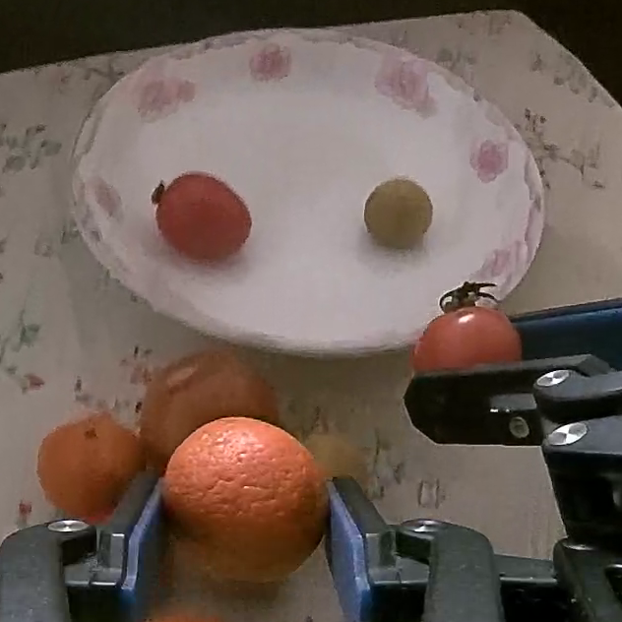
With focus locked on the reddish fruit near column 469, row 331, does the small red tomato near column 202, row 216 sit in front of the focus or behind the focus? behind the focus
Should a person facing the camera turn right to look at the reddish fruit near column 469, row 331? no
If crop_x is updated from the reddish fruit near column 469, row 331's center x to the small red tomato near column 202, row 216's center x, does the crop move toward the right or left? left
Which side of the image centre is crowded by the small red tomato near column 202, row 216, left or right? left
